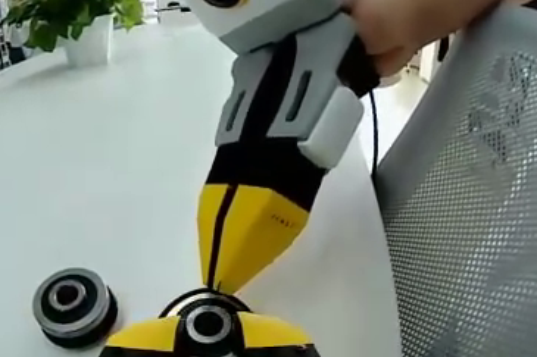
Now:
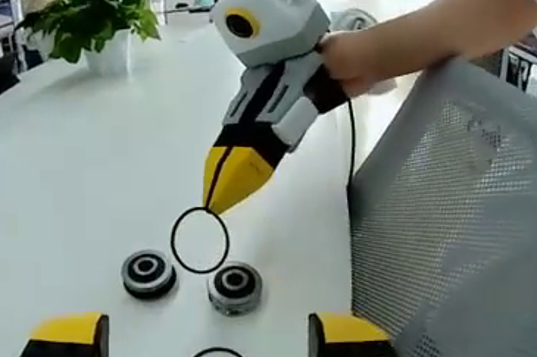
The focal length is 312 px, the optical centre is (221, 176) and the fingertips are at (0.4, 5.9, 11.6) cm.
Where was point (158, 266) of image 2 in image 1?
[86, 297]
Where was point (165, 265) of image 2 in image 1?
[98, 295]
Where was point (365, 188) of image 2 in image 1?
[396, 177]
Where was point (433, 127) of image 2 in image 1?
[482, 89]
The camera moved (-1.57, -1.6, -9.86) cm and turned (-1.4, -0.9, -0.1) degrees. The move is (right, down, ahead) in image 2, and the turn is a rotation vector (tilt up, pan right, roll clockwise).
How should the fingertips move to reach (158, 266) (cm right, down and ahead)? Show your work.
Match in image 1: (86, 297)
Lens distortion: too large to triangulate
Estimated depth ≈ 24.2 cm
Right of the camera ≈ -5.1 cm
Down from the camera ≈ 7.3 cm
From the fingertips = (right, down, depth) - fingertips = (-5.1, 7.3, 24.2) - (0.4, 5.9, 11.6) = (-5.5, 1.4, 12.6) cm
Is that point where the fingertips would close? no
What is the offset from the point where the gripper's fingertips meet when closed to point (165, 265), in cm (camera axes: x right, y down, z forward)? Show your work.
Match in image 1: (98, 295)
Lens distortion: too large to triangulate
Estimated depth ≈ 24.4 cm
Right of the camera ≈ -4.5 cm
Down from the camera ≈ 7.2 cm
From the fingertips = (right, down, depth) - fingertips = (-4.5, 7.2, 24.4) - (0.4, 5.9, 11.6) = (-4.9, 1.3, 12.8) cm
Is that point where the fingertips would close? no
